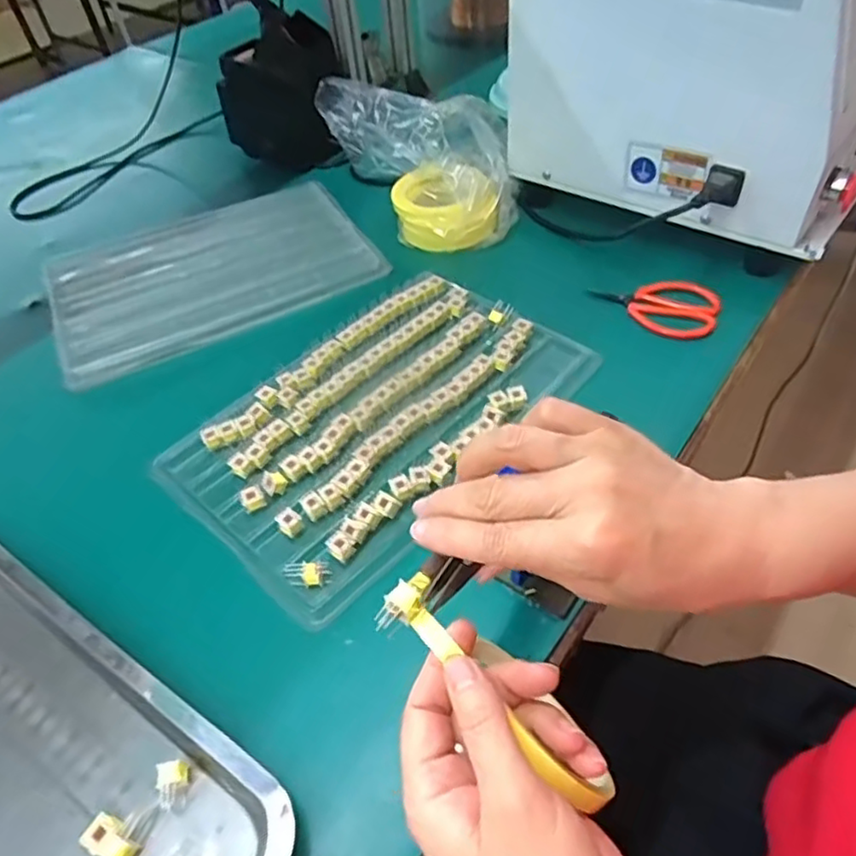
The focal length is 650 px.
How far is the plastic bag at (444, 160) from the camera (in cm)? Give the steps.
Endpoints: (327, 126), (507, 127)
Real size ≈ 20.1 cm
Size in the image = √((507 − 327)² + (127 − 126)²) = 180 px
Depth = focal length × real size / size in the image = 650 × 20.1 / 180 = 72.6 cm
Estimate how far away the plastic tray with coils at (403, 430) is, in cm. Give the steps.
Endpoints: (240, 562), (507, 303)
Real size ≈ 30.1 cm
Size in the image = √((507 − 240)² + (562 − 303)²) = 372 px
Depth = focal length × real size / size in the image = 650 × 30.1 / 372 = 52.6 cm
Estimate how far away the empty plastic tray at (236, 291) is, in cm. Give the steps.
Endpoints: (52, 331), (352, 221)
Real size ≈ 33.8 cm
Size in the image = √((352 − 52)² + (331 − 221)²) = 320 px
Depth = focal length × real size / size in the image = 650 × 33.8 / 320 = 68.7 cm
